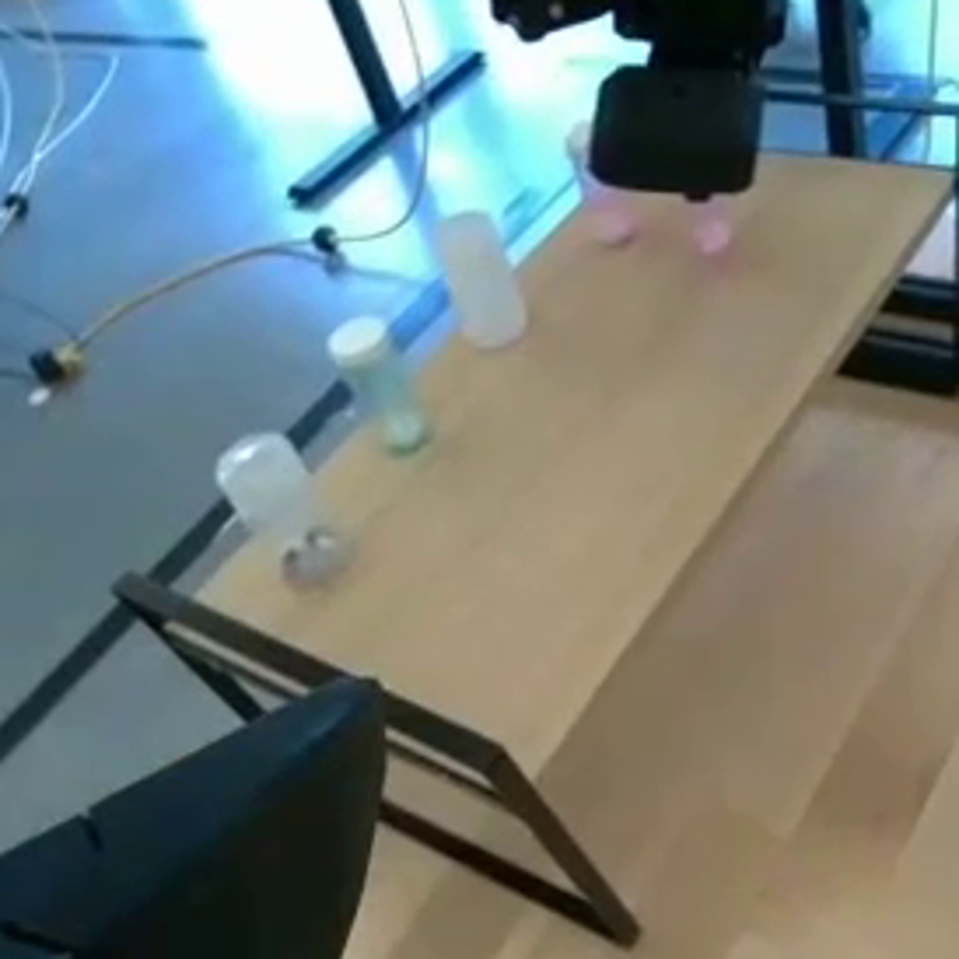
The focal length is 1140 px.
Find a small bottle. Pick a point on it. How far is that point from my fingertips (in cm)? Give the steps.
Where the fingertips would meet: pixel (732, 750), depth ≈ 11.0 cm
Small bottle: pixel (362, 351), depth ≈ 48.5 cm
Forward = object depth - fingertip depth = 48.5 - 11.0 = 37.5 cm
Right of the fingertips ≈ -12.4 cm
Down from the fingertips ≈ -10.5 cm
Straight-line distance = sqrt(forward^2 + right^2 + down^2) = sqrt(37.5^2 + (-12.4)^2 + (-10.5)^2) = 40.9 cm
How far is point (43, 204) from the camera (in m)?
3.258
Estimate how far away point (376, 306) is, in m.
2.536
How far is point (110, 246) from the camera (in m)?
2.988
